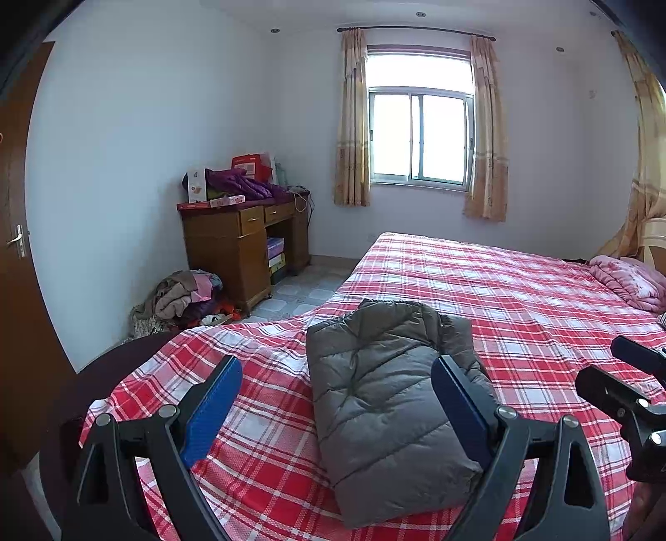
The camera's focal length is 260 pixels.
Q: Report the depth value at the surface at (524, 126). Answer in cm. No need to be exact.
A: The camera is 155 centimeters from the surface at (524, 126).
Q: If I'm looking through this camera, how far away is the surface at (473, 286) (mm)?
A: Roughly 832 millimeters.
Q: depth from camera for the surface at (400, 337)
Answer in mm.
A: 386 millimeters from the camera.
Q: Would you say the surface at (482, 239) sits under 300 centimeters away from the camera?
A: yes
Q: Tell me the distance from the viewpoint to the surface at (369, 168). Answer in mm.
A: Somewhere near 2190 millimeters.
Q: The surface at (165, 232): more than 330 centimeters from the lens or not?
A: no
